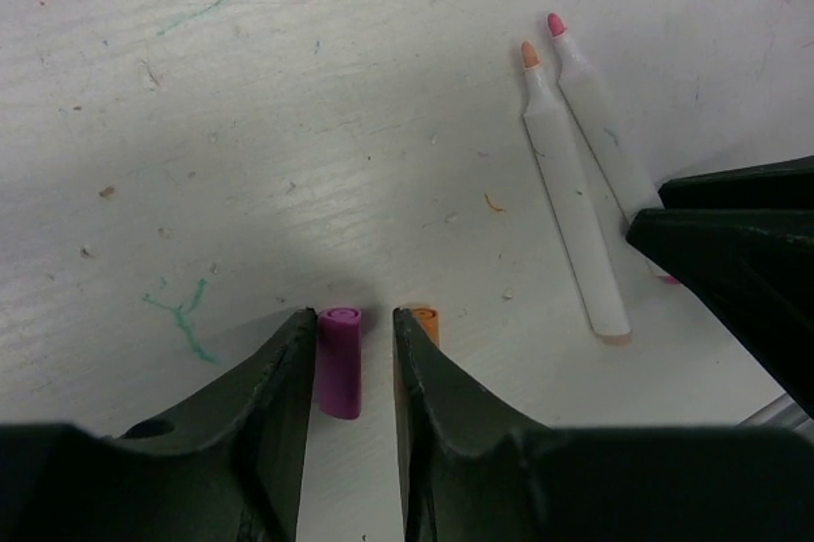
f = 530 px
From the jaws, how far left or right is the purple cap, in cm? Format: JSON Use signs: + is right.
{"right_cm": -0.7}
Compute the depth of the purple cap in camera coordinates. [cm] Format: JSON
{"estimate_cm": 14.8}
